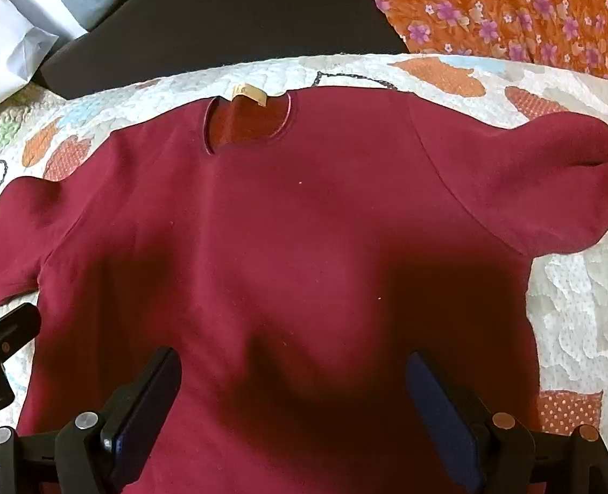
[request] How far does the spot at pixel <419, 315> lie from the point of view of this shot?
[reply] Estimated at 17 centimetres.
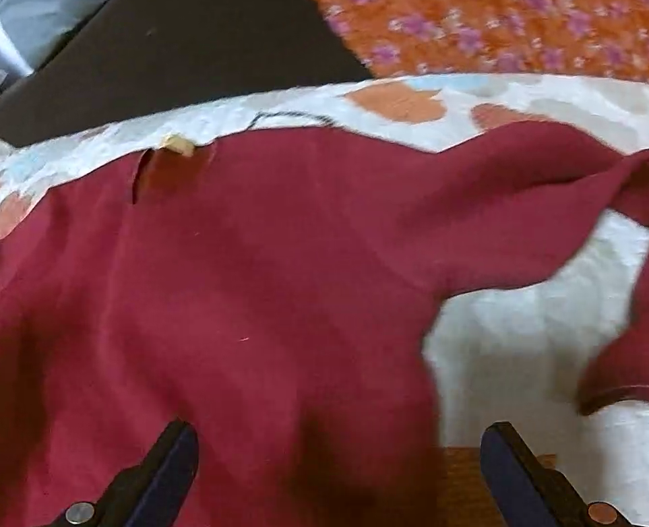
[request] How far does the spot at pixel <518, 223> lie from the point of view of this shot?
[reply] Estimated at 24 centimetres.
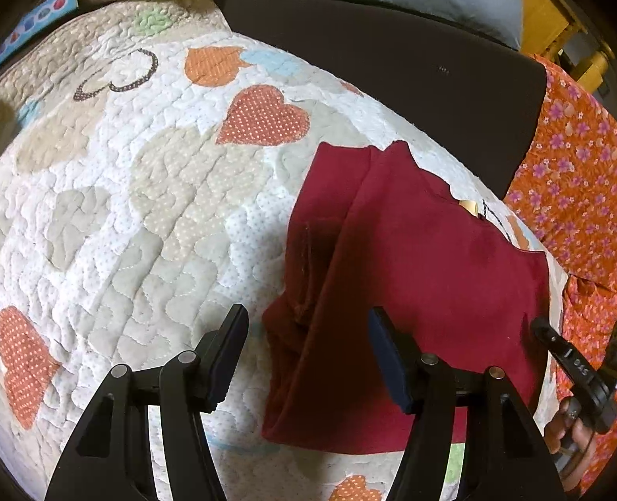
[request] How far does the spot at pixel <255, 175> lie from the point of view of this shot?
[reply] Estimated at 19 centimetres.
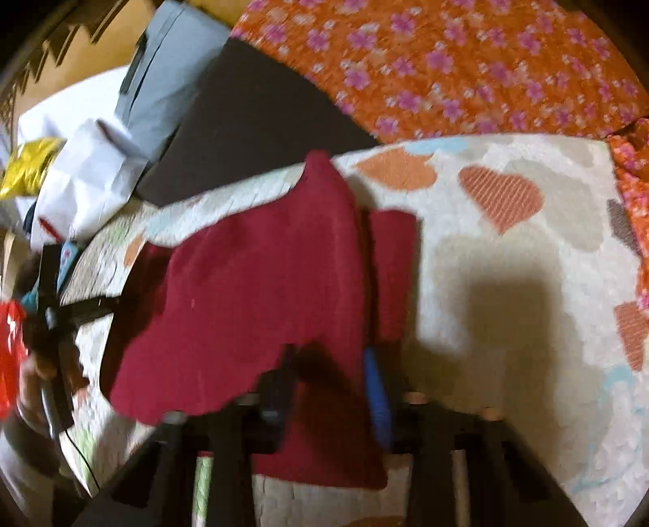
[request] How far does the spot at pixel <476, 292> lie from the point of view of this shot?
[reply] Estimated at 16 centimetres.
